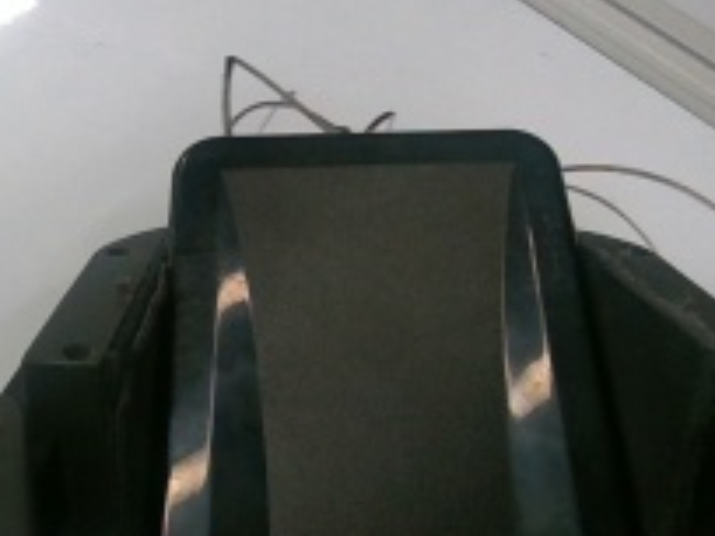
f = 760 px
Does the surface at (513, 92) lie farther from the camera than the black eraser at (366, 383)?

yes

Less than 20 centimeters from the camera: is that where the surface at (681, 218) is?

yes

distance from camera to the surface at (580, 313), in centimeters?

It's about 8.8 centimeters away.

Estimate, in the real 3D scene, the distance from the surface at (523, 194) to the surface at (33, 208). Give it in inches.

About 3.3 inches.

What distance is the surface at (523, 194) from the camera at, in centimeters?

I'd say 9.5 centimeters.

